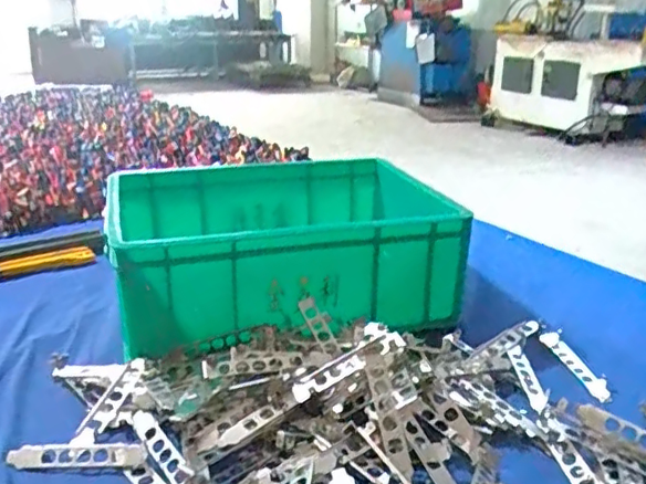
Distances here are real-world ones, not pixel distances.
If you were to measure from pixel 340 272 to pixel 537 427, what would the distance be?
259 millimetres

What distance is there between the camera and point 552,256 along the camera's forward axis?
3.396 feet

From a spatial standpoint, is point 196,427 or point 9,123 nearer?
point 196,427

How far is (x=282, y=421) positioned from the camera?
0.584m

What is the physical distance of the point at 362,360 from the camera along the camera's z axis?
1.986 feet

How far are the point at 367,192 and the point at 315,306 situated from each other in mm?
363

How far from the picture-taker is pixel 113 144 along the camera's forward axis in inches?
68.91

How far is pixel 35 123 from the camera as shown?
6.653 feet

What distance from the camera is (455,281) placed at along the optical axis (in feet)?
2.574

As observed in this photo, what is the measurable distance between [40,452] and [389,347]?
12.59 inches

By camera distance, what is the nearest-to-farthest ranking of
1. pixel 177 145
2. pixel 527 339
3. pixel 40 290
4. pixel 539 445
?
1. pixel 539 445
2. pixel 527 339
3. pixel 40 290
4. pixel 177 145

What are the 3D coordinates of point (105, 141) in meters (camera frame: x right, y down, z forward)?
(-0.585, -0.269, 1.743)

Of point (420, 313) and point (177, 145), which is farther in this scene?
point (177, 145)

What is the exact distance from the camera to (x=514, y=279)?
0.940m

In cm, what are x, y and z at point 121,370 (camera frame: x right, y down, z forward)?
(-20.4, 13.0, 65.6)

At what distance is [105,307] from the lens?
850mm

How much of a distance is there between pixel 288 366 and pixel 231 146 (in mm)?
1147

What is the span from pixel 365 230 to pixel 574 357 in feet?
0.894

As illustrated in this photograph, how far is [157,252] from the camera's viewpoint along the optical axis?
25.79 inches

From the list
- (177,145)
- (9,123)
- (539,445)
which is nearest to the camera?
(539,445)

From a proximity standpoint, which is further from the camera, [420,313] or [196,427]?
[420,313]

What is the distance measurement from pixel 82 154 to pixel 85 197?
0.396 metres

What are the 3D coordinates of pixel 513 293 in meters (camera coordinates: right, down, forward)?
(0.264, 0.071, 0.895)
